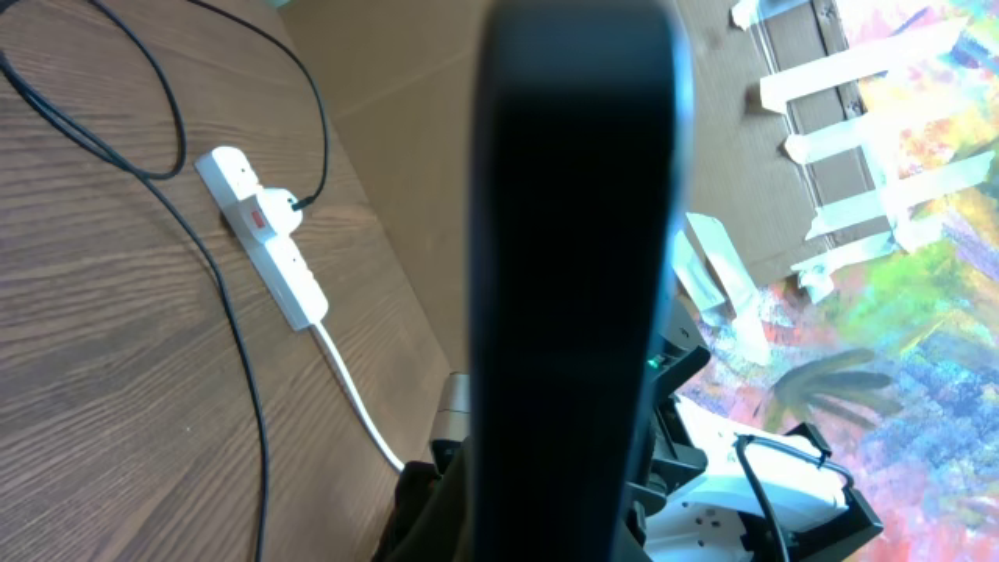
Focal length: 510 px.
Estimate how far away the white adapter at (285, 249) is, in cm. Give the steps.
Actual span ≈ 20.3 cm
Endpoints: (224, 146), (324, 314)
Span in the image = √((324 - 224)² + (314 - 146)²) = 196 px
Distance from the camera = focal length · actual span / span in the image = 510 · 20.3 / 196 = 52.8 cm
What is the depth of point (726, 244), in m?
0.912
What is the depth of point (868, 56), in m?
0.828
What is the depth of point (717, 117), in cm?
86.3
